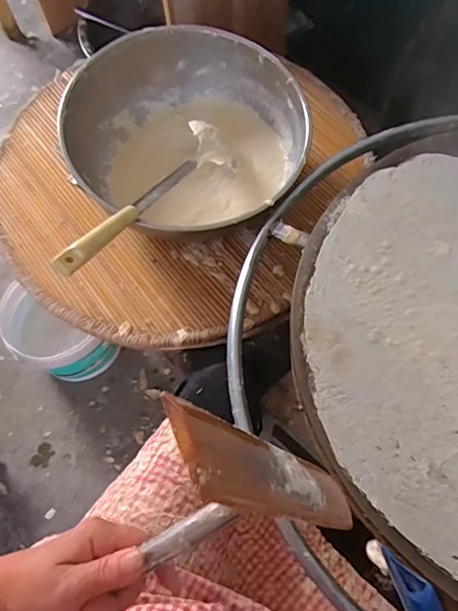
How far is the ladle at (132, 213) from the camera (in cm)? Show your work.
Edges: (52, 262), (226, 151)
Actual size ~ 27.6 cm
Size in the image = sqrt((226 - 52)**2 + (262 - 151)**2) = 206 px
Focal length ~ 480 px
Distance from the camera = focal length * actual size / size in the image = 480 * 27.6 / 206 = 64.3 cm
